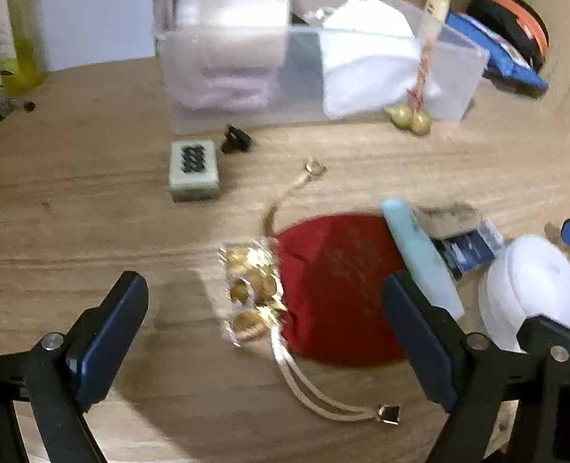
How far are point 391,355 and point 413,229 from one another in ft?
0.210

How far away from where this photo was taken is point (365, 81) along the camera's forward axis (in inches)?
8.09

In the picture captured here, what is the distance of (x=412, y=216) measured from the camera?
0.526ft

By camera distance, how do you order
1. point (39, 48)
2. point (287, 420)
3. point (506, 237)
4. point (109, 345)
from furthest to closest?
point (39, 48) > point (506, 237) > point (287, 420) > point (109, 345)

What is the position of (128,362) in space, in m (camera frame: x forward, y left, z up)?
(0.111, 0.061, -0.055)

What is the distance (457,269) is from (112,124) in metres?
0.240

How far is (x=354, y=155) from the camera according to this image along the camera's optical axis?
210 mm

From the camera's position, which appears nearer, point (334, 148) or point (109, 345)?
point (109, 345)

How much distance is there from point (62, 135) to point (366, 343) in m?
0.233

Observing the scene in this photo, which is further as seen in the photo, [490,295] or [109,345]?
[490,295]

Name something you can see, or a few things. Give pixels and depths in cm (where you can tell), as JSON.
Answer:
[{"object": "round white plastic lid", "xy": [531, 288], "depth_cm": 11.9}, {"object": "pale teal tube", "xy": [421, 262], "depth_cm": 14.3}, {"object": "clear plastic bin", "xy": [455, 79]}, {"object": "white cloth bag", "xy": [366, 63], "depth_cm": 19.2}, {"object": "wooden desk", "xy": [56, 215], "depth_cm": 14.6}, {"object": "round red fabric pouch", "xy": [340, 294], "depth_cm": 12.9}]

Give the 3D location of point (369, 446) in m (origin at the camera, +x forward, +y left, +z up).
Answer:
(0.103, -0.033, -0.085)

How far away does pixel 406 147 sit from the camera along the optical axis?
0.737ft

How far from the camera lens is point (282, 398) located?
4.46 inches

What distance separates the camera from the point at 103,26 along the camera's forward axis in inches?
9.04

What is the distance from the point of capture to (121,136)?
0.192 meters

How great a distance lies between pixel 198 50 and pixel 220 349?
0.501ft

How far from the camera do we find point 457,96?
236 mm
